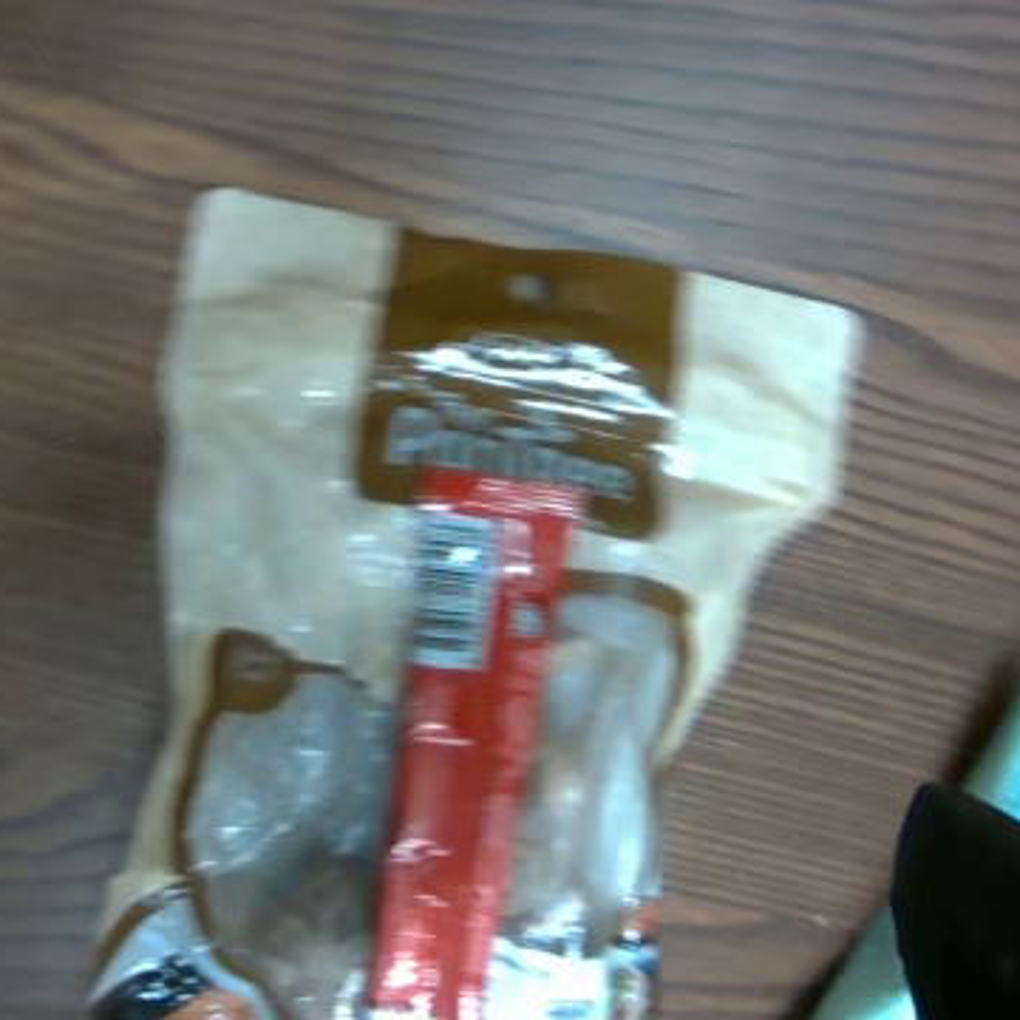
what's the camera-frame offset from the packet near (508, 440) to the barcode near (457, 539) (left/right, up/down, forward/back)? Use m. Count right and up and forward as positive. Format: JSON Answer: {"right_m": -0.011, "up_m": -0.021, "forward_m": -0.005}
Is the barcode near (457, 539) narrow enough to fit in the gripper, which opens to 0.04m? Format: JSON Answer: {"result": true}
